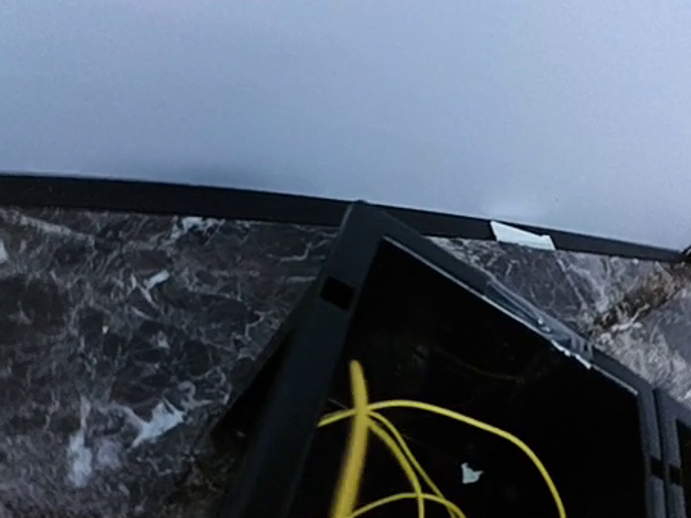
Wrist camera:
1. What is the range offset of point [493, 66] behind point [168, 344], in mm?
73 millimeters
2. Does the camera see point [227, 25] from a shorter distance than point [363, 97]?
yes
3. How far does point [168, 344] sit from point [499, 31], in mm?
199 millimeters
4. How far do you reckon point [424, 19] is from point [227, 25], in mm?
84 millimeters
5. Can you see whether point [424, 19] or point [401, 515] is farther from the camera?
point [424, 19]
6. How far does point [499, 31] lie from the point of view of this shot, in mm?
226 millimeters
